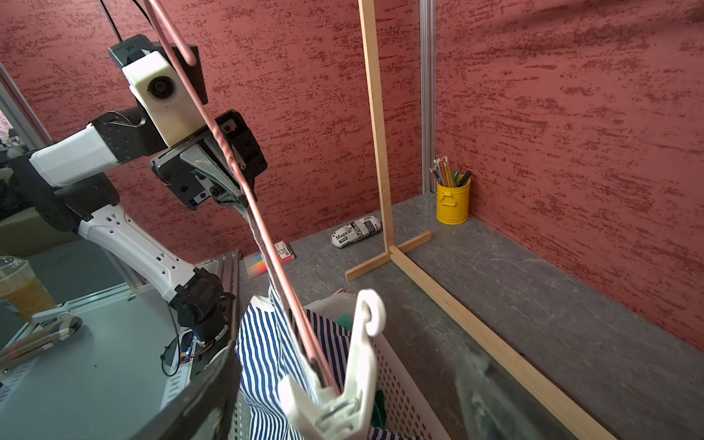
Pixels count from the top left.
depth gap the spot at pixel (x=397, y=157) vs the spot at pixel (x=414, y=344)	42.2 cm.
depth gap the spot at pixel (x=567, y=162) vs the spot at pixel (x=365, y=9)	9.4 cm.
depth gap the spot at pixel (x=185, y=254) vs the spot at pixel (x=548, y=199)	20.5 cm.
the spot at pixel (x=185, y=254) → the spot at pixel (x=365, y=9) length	78.2 cm.
